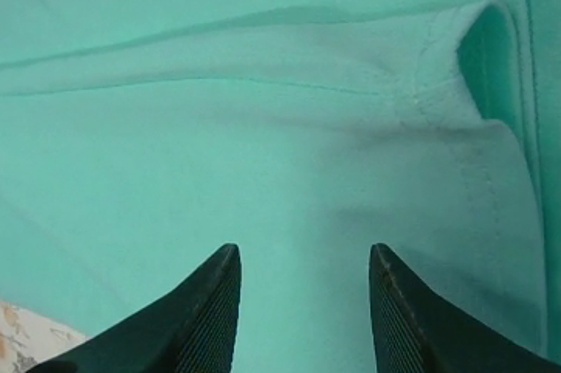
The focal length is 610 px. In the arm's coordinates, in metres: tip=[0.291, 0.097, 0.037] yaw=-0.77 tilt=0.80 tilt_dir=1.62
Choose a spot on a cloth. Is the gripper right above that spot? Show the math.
Cloth: at (155, 25)
Going straight down, the gripper lands at: (364, 219)
Error right in the image ≈ -0.081 m
Error up in the image ≈ 0.047 m
Image right, in the arm's axes = (cos(yaw), sin(yaw)) = (cos(-0.77), sin(-0.77)) = (0.718, -0.696)
Image up, in the arm's axes = (-sin(yaw), cos(yaw)) = (0.696, 0.718)
Move = error right * image right + error up * image up = -0.081 * (0.718, -0.696) + 0.047 * (0.696, 0.718) = (-0.025, 0.090) m
New position = tip + move = (0.291, 0.097) + (-0.025, 0.090) = (0.266, 0.187) m
Length of the move = sqrt((-0.025)^2 + 0.090^2) = 0.093 m
Lined up (within 0.02 m)? 0.093 >= 0.02, so no
